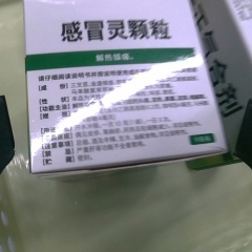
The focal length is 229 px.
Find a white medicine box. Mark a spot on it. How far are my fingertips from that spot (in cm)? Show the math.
Where the fingertips would meet: at (119, 116), depth ~ 10.8 cm
White medicine box: at (123, 85), depth ~ 9.1 cm
Forward = object depth - fingertip depth = 9.1 - 10.8 = -1.7 cm
Right of the fingertips ~ 0.1 cm
Down from the fingertips ~ -1.2 cm
Total distance = sqrt(forward**2 + right**2 + down**2) = sqrt((-1.7)**2 + 0.1**2 + (-1.2)**2) = 2.1 cm
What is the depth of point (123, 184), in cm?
16.7
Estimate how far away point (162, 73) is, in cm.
9.5
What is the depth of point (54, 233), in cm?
15.2
